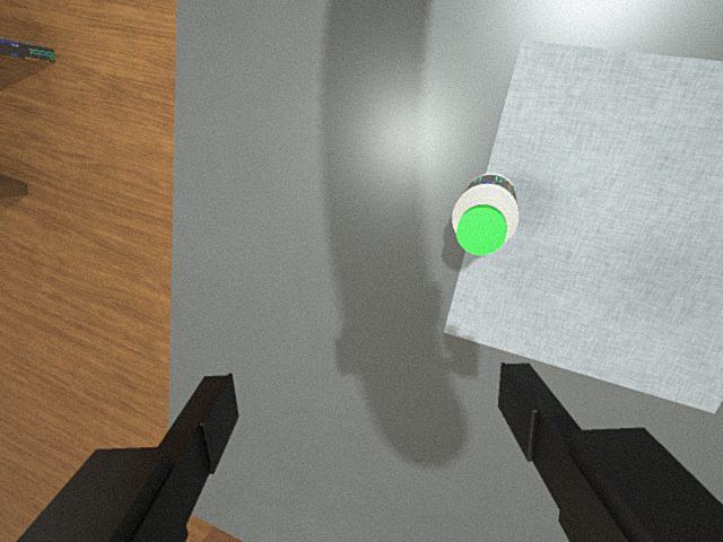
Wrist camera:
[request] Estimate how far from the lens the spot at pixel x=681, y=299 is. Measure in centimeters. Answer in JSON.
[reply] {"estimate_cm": 34.5}
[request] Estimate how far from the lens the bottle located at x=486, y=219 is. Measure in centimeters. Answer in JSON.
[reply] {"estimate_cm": 24.3}
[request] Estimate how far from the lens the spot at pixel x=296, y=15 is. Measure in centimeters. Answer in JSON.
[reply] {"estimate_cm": 37.6}
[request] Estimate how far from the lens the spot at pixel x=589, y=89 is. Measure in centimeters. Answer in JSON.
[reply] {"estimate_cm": 32.0}
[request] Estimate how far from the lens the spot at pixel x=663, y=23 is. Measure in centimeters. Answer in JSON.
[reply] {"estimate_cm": 29.3}
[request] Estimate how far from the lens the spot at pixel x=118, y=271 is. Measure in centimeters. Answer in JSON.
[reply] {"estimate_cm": 175.9}
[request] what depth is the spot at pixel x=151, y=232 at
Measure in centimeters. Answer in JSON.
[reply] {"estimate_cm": 162.2}
